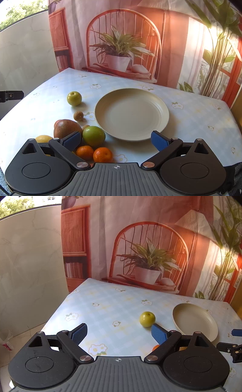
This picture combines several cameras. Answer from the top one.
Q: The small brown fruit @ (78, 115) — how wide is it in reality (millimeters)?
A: Roughly 28 mm.
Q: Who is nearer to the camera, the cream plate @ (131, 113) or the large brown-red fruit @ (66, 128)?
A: That would be the large brown-red fruit.
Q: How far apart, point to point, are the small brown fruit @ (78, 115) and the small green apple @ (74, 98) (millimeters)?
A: roughly 67 mm
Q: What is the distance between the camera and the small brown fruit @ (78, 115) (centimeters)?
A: Depth: 28.3 cm.
